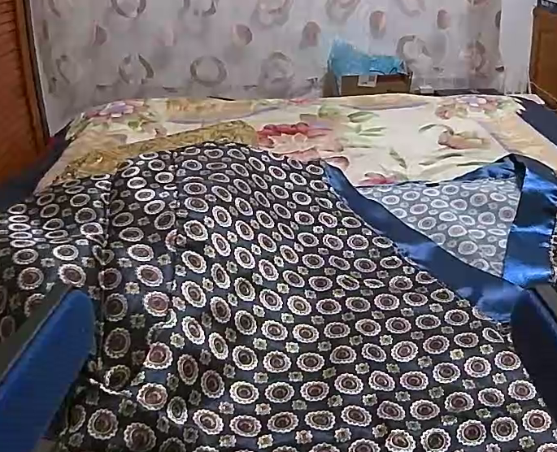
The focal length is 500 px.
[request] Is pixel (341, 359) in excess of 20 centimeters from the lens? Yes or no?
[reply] Yes.
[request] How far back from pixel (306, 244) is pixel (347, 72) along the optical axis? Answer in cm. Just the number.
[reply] 162.0
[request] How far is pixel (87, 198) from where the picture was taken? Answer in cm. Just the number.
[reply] 29.5
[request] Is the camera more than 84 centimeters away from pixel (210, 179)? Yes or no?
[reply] No.
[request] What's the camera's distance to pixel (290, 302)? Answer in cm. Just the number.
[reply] 29.9
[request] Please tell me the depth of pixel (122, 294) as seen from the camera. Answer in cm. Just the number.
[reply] 25.0
